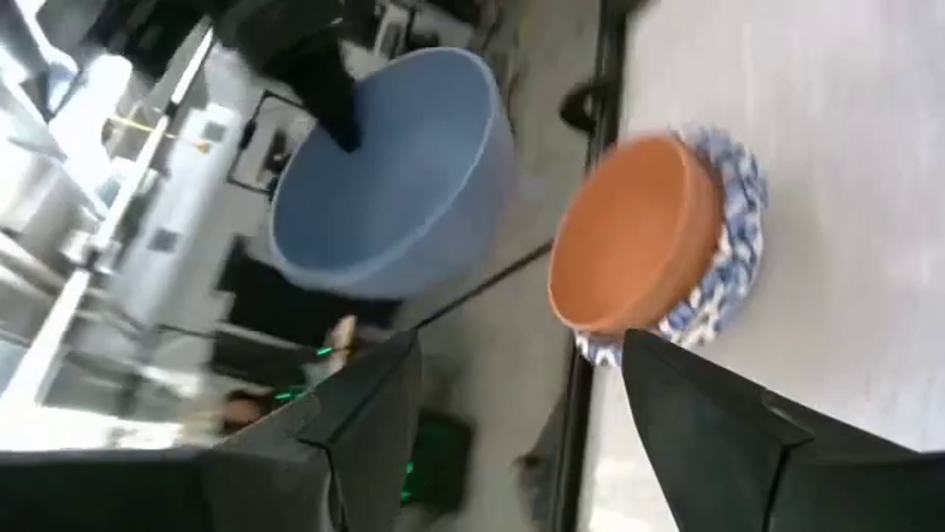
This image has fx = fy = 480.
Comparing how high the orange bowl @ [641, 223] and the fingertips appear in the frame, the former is higher.
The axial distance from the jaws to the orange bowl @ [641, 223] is 10.1 inches.
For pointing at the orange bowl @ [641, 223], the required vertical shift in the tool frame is down.
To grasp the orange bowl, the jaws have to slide right.
